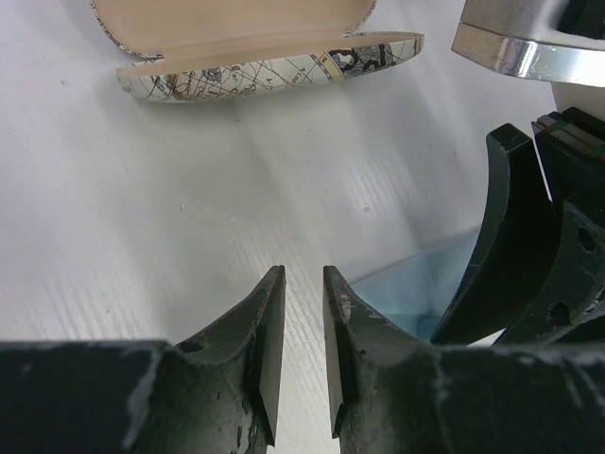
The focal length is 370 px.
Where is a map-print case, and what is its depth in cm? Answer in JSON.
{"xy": [206, 49], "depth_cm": 19.5}
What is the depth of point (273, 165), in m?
0.21
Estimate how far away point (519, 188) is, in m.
0.15
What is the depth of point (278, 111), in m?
0.21
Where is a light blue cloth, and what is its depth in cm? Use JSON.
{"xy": [412, 292], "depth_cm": 22.4}
